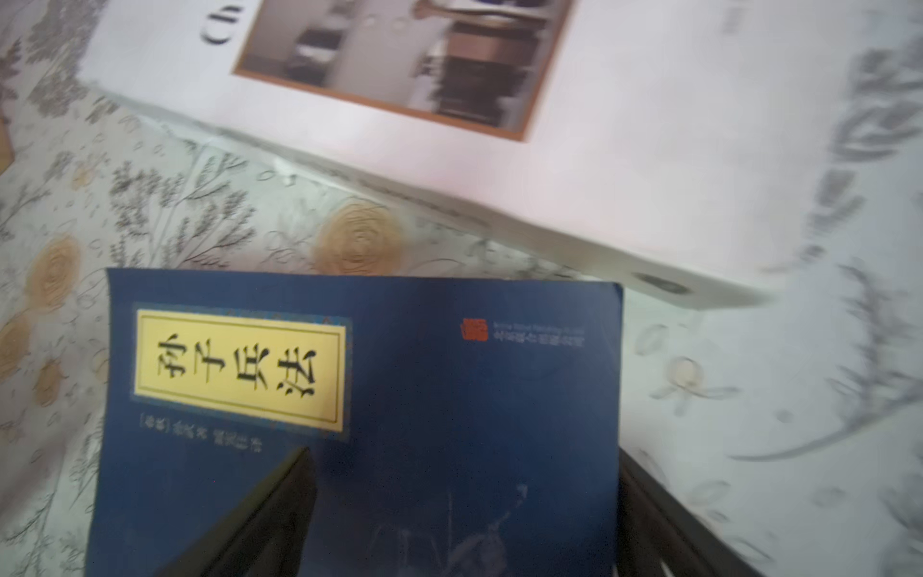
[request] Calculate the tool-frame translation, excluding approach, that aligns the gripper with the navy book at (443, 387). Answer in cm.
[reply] left by 0.2 and up by 2.3
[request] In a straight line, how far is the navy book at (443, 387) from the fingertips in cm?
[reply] 2.4
